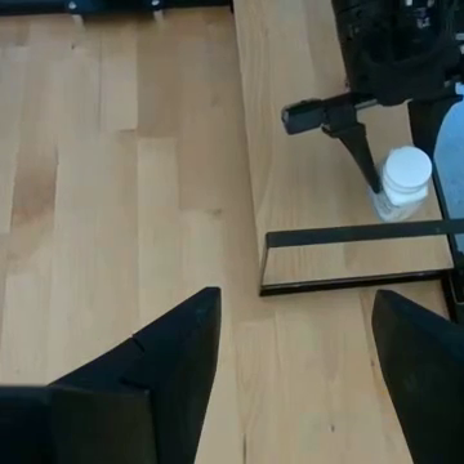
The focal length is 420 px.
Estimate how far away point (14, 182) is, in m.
0.491
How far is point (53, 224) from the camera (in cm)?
47.6
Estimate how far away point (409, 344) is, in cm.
8.4
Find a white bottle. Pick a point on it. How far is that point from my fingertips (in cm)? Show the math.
Where the fingertips would meet: pixel (300, 307), depth ~ 11.0 cm
White bottle: pixel (407, 163), depth ~ 37.4 cm
Forward = object depth - fingertip depth = 37.4 - 11.0 = 26.4 cm
Right of the fingertips ~ 12.1 cm
Down from the fingertips ~ -8.3 cm
Total distance = sqrt(forward**2 + right**2 + down**2) = sqrt(26.4**2 + 12.1**2 + (-8.3)**2) = 30.2 cm
